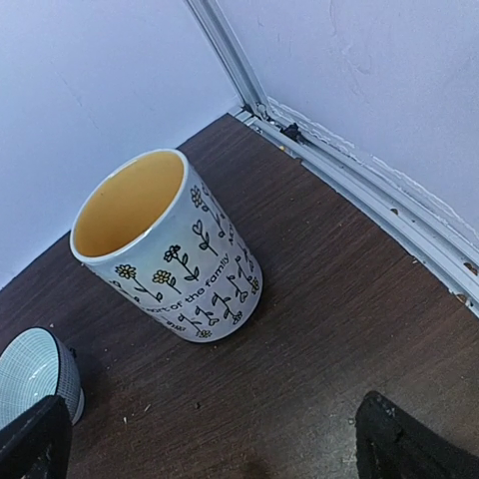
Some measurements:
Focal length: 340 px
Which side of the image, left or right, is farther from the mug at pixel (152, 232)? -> right
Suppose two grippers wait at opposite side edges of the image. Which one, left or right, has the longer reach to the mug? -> right
